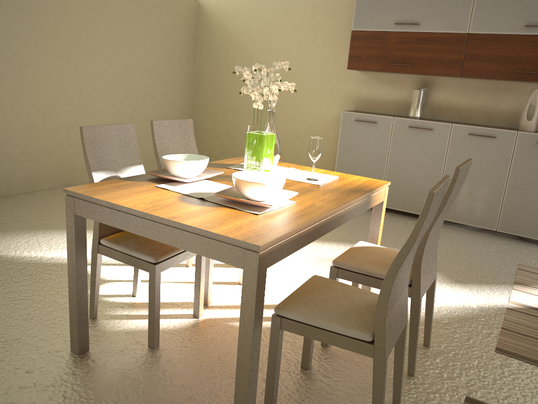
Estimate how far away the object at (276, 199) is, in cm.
202.8
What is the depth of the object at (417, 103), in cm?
484.0
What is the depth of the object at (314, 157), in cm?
252.0
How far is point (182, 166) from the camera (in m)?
2.277
